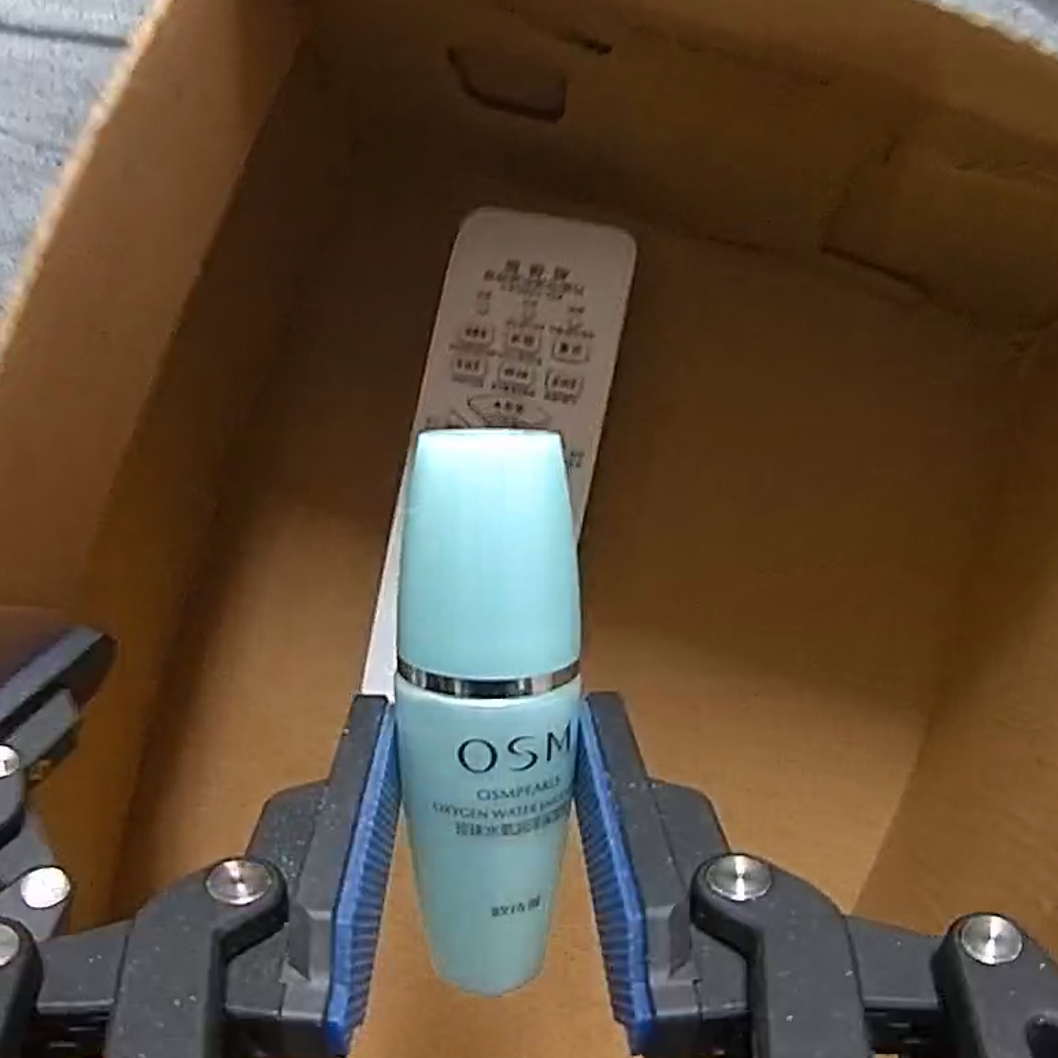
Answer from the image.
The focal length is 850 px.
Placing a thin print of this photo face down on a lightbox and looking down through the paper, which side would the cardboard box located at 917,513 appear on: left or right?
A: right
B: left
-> B: left
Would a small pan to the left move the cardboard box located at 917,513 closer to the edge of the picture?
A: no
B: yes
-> B: yes
